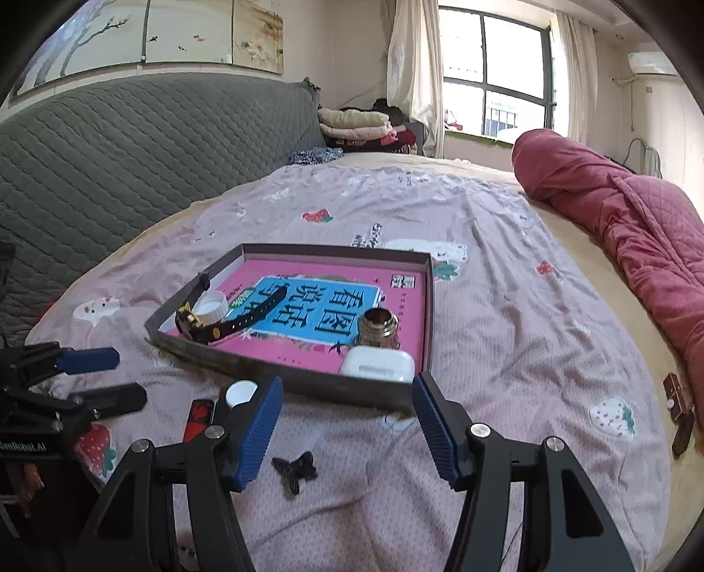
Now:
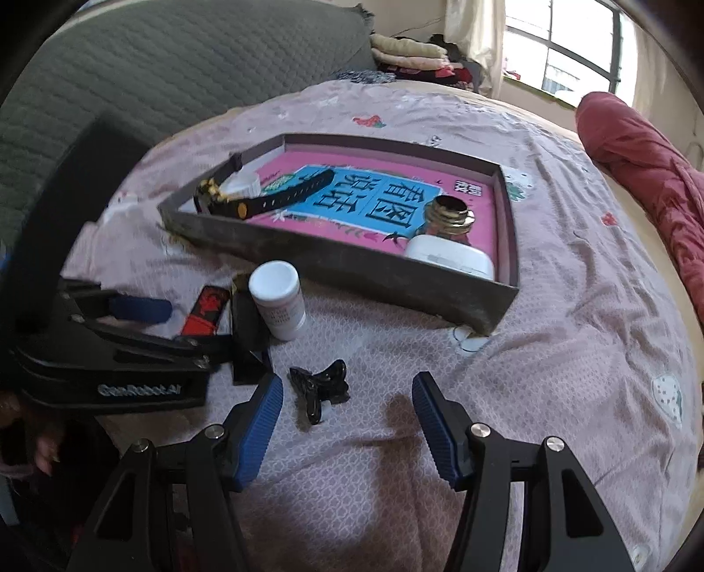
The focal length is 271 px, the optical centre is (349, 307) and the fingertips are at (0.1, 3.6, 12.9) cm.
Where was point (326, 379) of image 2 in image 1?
[300, 465]
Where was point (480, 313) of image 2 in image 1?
[405, 402]
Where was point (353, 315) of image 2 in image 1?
[311, 415]
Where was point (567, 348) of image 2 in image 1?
[489, 411]
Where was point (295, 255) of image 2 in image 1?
[262, 373]
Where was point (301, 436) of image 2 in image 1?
[286, 505]
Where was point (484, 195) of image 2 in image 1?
[417, 286]
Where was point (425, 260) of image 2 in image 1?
[357, 373]
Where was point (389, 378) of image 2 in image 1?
[342, 458]
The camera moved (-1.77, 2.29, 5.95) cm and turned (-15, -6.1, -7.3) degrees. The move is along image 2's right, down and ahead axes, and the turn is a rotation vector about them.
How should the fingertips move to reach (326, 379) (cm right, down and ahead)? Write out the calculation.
In image 1: (300, 465)
Lens distortion: too large to triangulate
Estimated depth ≈ 13.1 cm
Right of the camera = (x − centre x) × depth / focal length = (326 − 349) × 13.1 / 271 = -1.1 cm
Down from the camera = (y − centre y) × depth / focal length = (379 − 307) × 13.1 / 271 = 3.5 cm
Offset = (right, down, depth) − fingertips = (-1.1, 3.5, 13.1) − (0.1, 3.6, 12.9) = (-1.2, -0.1, 0.2) cm
Between the fingers? yes
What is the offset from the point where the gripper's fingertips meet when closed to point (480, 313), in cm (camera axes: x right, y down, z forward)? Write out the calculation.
In image 1: (405, 402)
Lens distortion: too large to triangulate
Estimated depth ≈ 14.0 cm
Right of the camera ≈ 7.4 cm
Down from the camera ≈ 0.3 cm
Offset = (right, down, depth) − fingertips = (7.4, 0.3, 14.0) − (0.1, 3.6, 12.9) = (7.3, -3.3, 1.1) cm
Between the fingers? no
